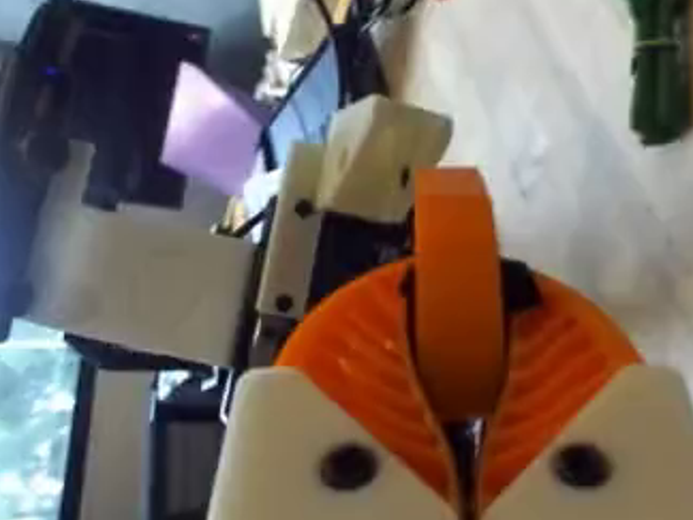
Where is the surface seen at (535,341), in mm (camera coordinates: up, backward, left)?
(-15, -143, -35)

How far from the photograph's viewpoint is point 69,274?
0.350 meters

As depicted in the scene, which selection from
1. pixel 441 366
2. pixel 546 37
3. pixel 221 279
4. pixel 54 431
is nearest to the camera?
pixel 441 366

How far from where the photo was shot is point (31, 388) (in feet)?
12.237

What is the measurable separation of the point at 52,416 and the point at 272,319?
144.93 inches

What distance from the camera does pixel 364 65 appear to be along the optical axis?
91.7cm

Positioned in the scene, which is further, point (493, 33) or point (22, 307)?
point (493, 33)

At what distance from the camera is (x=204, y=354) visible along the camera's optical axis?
1.101 feet

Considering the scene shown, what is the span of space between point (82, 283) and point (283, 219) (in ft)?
0.299

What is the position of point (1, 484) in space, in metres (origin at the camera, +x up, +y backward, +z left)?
(-0.961, -3.567, 1.456)

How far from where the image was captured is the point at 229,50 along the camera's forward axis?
3.652m

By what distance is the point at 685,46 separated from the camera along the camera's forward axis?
1.271 ft

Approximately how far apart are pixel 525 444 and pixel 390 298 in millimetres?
46

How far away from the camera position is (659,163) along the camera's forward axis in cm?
39.2

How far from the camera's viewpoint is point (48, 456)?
3.659m

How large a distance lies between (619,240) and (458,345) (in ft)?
0.974

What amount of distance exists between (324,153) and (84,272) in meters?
0.113

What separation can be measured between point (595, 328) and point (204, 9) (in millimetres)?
3649

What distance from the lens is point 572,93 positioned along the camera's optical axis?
48.8cm

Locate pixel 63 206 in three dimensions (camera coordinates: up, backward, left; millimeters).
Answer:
(23, -351, 119)

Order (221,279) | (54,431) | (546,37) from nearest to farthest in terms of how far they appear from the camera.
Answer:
(221,279) < (546,37) < (54,431)

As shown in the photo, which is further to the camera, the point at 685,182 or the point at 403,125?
the point at 685,182
